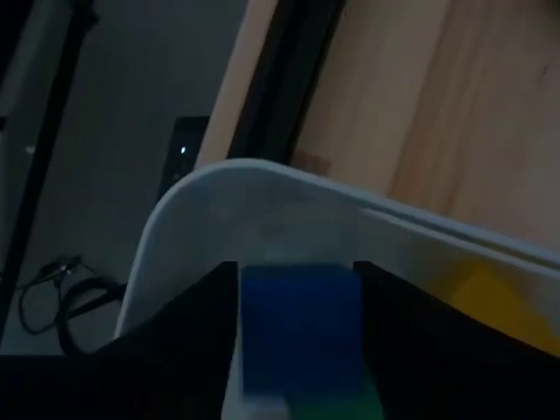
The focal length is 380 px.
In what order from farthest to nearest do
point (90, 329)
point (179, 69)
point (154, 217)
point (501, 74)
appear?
1. point (90, 329)
2. point (179, 69)
3. point (501, 74)
4. point (154, 217)

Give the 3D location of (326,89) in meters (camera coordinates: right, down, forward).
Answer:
(0.018, -0.048, 0.151)

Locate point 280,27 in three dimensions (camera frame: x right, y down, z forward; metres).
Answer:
(0.000, -0.069, 0.143)

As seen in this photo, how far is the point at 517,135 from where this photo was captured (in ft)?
0.435

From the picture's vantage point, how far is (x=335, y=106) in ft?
0.491

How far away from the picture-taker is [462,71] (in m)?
0.137

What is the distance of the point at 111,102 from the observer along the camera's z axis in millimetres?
1080

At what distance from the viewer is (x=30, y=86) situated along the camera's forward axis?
117.0cm

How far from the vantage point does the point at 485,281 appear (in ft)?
0.351

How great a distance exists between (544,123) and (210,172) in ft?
0.392

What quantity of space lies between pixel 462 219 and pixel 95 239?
3.747 feet

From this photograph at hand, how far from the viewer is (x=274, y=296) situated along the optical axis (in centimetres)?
8.5

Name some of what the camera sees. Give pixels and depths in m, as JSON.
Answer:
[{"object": "small blue block", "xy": [293, 321], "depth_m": 0.084}, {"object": "yellow block", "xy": [498, 296], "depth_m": 0.105}]

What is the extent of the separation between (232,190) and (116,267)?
1.102 metres

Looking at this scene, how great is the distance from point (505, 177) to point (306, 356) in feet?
0.323

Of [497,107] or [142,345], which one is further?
[497,107]

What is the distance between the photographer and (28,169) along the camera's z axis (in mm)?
1174

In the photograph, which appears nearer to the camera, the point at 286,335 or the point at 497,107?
the point at 286,335
